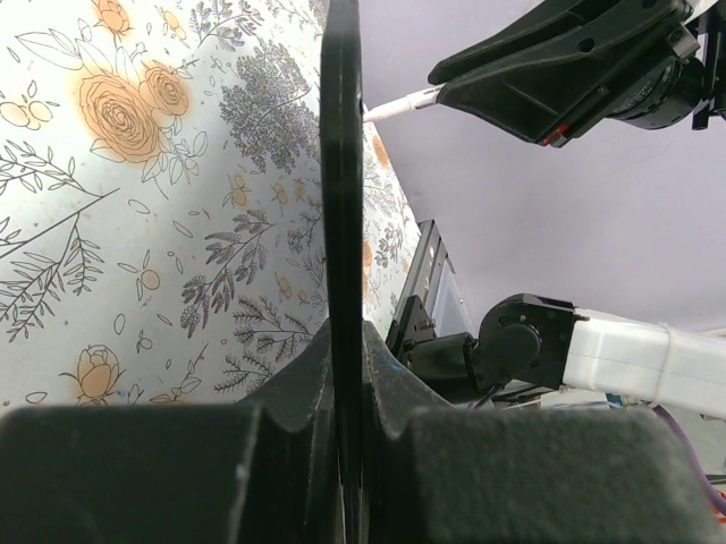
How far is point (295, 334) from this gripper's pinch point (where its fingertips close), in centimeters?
13.4

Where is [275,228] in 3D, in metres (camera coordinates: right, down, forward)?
(-0.051, -0.031, 0.289)

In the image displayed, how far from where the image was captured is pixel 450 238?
0.664 metres

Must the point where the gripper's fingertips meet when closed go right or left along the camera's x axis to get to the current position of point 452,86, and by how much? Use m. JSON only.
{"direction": "right", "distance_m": 0.057}

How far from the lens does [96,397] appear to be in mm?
158

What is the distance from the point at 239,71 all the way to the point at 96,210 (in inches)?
6.65

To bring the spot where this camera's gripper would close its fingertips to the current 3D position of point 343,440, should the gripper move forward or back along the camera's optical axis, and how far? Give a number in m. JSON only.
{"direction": "back", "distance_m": 0.060}

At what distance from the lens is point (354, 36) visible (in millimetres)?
66

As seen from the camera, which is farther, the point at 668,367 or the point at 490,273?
the point at 490,273

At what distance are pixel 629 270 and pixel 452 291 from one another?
0.251 meters

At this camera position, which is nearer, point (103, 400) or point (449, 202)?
point (103, 400)

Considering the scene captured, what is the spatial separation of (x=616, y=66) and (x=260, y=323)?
249mm

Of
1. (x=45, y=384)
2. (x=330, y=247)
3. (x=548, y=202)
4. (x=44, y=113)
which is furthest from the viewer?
(x=548, y=202)

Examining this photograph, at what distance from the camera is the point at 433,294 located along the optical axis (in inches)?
22.36

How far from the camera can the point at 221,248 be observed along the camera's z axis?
23.8 centimetres

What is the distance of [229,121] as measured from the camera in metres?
0.276

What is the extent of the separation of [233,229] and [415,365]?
0.217m

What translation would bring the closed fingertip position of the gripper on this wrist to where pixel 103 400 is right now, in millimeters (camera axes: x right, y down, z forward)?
(-89, 27, 10)

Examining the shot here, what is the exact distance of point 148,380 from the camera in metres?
0.178

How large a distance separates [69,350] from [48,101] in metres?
0.098

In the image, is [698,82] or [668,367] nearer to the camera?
[698,82]

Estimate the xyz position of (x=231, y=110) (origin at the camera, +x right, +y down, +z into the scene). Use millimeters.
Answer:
(-77, -105, 280)

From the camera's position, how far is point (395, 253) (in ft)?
1.582

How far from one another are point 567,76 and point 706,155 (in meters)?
0.398

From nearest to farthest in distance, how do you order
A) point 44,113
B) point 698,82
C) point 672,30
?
point 44,113 → point 672,30 → point 698,82

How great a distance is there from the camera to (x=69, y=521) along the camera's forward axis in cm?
2.9

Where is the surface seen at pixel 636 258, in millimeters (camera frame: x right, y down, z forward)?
(395, -24, 615)
